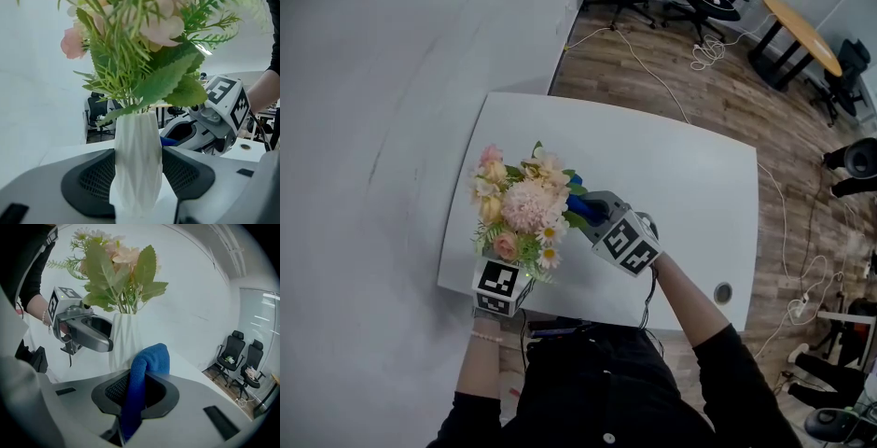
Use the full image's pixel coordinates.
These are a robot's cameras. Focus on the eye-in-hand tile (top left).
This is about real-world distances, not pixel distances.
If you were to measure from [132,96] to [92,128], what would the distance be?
2600 millimetres

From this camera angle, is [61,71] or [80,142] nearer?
[61,71]

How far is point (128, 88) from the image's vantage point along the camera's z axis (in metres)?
0.09

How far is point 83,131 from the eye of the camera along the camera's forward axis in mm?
1588

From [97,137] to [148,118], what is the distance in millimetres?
2253

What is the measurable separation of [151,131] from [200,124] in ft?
0.33

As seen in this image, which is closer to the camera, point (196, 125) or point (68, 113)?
point (196, 125)

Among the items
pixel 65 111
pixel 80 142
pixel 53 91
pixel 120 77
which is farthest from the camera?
pixel 80 142

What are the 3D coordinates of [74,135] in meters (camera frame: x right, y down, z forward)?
(-0.754, 0.285, 0.907)

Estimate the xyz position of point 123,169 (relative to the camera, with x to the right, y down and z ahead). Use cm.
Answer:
(-1.9, 6.6, 9.4)

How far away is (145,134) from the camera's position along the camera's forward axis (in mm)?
99

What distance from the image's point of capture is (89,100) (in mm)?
2011

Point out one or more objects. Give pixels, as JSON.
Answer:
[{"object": "vase", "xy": [137, 151]}]

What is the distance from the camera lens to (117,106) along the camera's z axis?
2341 mm

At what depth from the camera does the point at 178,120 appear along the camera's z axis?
19.2 centimetres

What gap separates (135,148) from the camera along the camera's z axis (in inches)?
3.77

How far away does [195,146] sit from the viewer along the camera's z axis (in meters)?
0.12

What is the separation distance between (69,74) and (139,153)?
3.534ft
